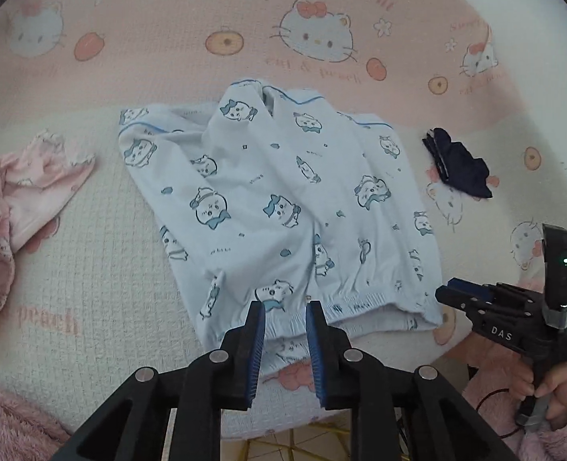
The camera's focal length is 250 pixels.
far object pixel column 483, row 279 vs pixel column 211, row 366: pixel column 483, row 279
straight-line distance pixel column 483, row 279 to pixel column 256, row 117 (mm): 369
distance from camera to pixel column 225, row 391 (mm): 61
